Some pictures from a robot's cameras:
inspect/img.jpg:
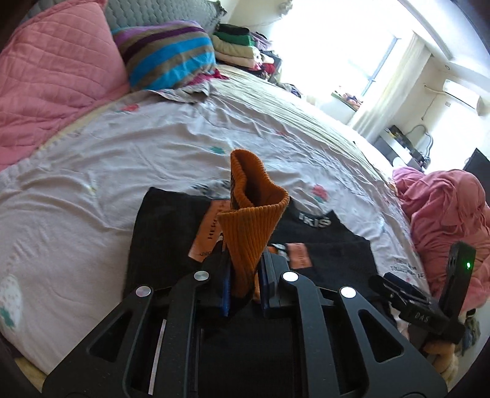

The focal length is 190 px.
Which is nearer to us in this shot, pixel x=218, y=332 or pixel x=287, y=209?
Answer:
Pixel x=218, y=332, I think.
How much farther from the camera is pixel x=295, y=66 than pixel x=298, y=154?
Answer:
Pixel x=295, y=66 is 161.1 centimeters farther back.
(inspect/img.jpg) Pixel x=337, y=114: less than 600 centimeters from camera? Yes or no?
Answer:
yes
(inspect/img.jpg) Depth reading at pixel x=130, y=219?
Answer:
It's 23.1 centimeters away.
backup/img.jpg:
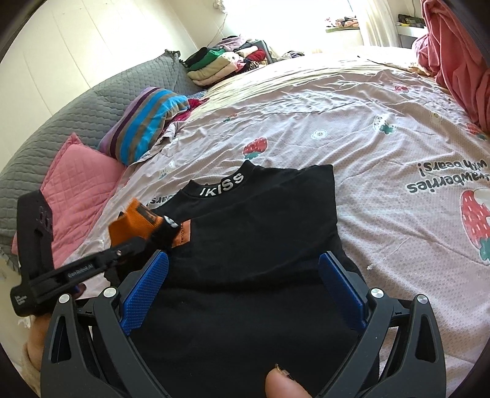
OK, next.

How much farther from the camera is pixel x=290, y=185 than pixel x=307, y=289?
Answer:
Around 10.3 centimeters deeper.
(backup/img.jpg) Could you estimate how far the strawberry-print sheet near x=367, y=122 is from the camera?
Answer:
It's roughly 30.1 centimeters from the lens.
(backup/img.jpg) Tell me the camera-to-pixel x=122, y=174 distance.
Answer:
The depth is 75.7 centimeters.
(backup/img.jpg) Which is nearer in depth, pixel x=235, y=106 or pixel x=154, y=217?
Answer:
I'd say pixel x=154, y=217.
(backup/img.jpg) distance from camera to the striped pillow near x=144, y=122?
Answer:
That's 77.8 centimeters.
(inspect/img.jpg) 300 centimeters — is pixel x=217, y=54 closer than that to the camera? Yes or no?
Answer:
yes
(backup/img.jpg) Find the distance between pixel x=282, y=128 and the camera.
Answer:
Looks like 41.8 centimeters.
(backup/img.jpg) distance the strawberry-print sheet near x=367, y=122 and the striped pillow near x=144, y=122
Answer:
About 91.3 centimeters.
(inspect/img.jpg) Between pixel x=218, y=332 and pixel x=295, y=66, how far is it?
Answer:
Just about 294.4 centimeters.
